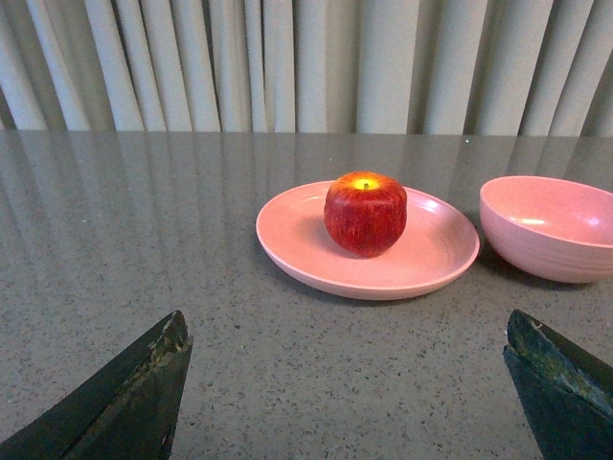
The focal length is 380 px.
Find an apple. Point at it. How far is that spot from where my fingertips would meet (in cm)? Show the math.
Where the fingertips would meet: pixel (339, 316), depth: about 10.2 cm
Apple: pixel (365, 208), depth: about 30.3 cm
Forward = object depth - fingertip depth = 30.3 - 10.2 = 20.1 cm
Right of the fingertips: about 3.8 cm
Down from the fingertips: about -4.3 cm
Straight-line distance = sqrt(forward^2 + right^2 + down^2) = sqrt(20.1^2 + 3.8^2 + (-4.3)^2) = 20.9 cm
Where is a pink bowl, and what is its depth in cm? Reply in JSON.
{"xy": [541, 234], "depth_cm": 26.8}
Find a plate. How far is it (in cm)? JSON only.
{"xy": [437, 248], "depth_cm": 34.8}
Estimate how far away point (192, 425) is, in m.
0.199
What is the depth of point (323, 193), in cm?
42.1
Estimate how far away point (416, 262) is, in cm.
33.1
